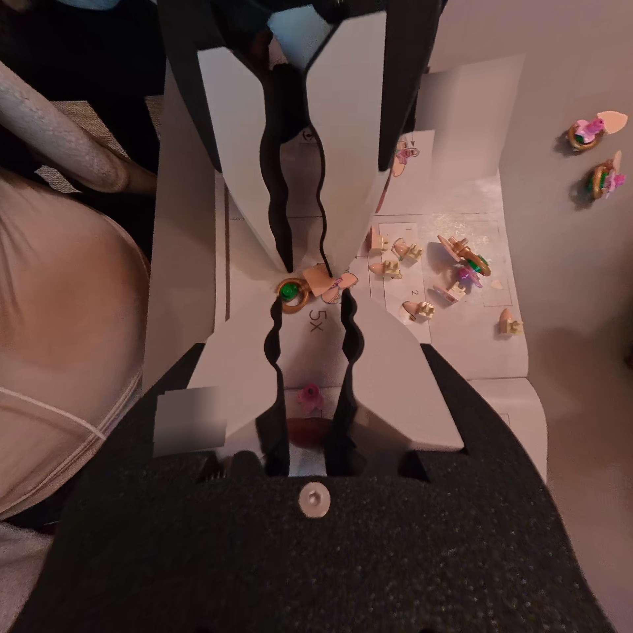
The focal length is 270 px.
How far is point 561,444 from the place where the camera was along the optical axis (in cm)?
15.1

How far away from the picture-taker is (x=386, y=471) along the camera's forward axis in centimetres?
5.7

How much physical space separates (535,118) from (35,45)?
0.364 metres

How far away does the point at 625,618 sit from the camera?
0.462ft

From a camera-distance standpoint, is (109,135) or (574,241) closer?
(574,241)

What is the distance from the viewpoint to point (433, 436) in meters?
0.064

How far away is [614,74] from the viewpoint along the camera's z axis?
0.186 meters

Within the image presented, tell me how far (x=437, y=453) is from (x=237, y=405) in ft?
0.166

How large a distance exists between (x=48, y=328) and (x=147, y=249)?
123 millimetres

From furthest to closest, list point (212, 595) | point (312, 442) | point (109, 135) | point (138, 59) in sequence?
point (109, 135) → point (138, 59) → point (312, 442) → point (212, 595)

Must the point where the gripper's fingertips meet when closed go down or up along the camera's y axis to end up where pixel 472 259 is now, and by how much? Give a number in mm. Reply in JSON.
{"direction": "up", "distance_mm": 21}

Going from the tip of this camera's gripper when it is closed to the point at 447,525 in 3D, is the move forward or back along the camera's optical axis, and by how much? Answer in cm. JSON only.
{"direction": "back", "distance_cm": 9.7}

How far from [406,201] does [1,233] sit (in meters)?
0.255

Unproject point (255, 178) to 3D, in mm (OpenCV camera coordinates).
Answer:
(-26, -60, 115)

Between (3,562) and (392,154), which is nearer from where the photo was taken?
(392,154)

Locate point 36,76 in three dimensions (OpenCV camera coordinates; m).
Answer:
(-0.226, -0.193, 0.214)

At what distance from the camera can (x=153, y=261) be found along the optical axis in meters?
0.152

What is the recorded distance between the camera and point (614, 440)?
0.502ft

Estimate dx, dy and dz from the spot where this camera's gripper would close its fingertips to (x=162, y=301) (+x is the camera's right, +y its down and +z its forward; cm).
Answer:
(-8.6, 0.2, 0.7)

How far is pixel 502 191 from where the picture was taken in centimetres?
17.0

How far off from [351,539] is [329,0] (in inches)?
5.38

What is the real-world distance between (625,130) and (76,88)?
0.418 meters

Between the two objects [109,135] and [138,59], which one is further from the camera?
[109,135]

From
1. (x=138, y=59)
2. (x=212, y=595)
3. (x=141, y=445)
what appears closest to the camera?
(x=212, y=595)

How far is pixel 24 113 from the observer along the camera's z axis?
0.537ft

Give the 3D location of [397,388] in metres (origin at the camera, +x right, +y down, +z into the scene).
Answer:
(0.023, 0.021, 0.076)

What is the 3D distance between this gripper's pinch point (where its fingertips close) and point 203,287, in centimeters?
6.4
